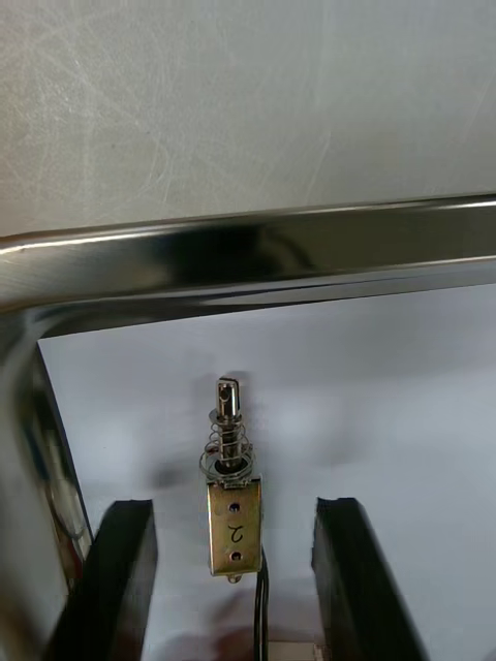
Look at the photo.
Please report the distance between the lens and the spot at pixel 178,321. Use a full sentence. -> In this image, the depth of the spot at pixel 178,321 is roughly 10 cm.
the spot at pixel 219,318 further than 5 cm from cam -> Yep.
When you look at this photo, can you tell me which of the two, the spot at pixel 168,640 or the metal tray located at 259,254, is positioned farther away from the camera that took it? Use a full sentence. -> When the spot at pixel 168,640 and the metal tray located at 259,254 are compared by camera distance, the farther is the spot at pixel 168,640.
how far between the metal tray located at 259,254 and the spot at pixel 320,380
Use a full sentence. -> The actual distance between the metal tray located at 259,254 and the spot at pixel 320,380 is close to 5 cm.
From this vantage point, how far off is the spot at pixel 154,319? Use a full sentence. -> Along the camera's viewing axis, the spot at pixel 154,319 is 10 cm out.
